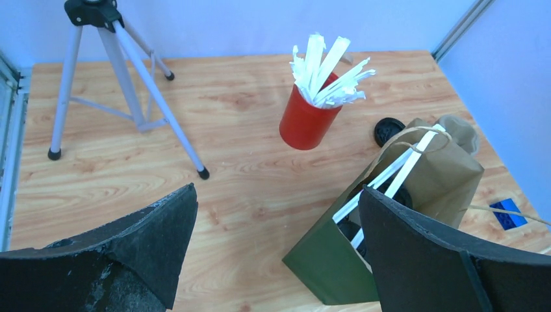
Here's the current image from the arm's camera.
the red cup left or right of hand = right
forward distance from the jaw tips along the gripper's pointing direction to the bag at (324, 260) (inches) = 1.9
the red cup depth along approach from the fingertips (inches) = 12.8
